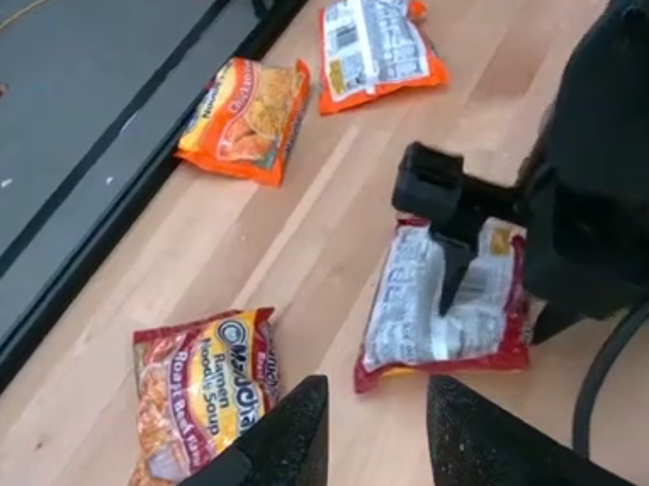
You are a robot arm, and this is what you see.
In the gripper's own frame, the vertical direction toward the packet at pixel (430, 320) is down.
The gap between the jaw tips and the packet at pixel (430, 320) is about 23.5 cm.
